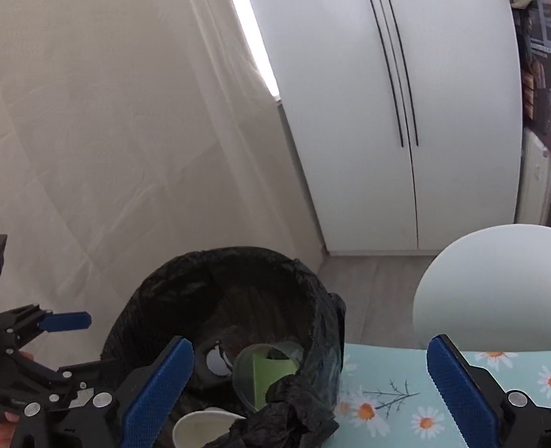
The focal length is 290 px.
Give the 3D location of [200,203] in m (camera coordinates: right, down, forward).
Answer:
(-0.203, -0.056, 0.763)

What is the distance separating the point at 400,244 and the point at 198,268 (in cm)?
126.4

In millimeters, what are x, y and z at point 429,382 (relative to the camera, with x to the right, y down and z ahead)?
(183, 187, 274)

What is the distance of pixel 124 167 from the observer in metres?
0.560

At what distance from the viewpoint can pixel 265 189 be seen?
1.039 metres

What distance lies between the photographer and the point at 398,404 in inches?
10.55

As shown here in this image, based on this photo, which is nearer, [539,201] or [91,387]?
[91,387]

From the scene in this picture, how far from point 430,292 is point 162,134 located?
0.661m

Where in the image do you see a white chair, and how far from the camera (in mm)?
[520,287], 309 mm

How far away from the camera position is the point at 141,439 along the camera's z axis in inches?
2.41

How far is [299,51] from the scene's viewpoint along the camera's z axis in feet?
3.315

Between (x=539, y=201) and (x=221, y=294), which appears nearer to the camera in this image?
(x=221, y=294)

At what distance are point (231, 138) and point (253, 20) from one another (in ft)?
1.929

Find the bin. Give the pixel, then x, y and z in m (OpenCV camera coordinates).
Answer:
(299, 419), at (0.011, 0.112, 0.140)

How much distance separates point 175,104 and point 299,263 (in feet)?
2.043

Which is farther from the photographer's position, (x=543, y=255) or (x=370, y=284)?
(x=370, y=284)

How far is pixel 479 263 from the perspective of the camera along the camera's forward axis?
34.8 centimetres

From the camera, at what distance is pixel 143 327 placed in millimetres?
302

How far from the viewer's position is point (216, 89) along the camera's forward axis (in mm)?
813
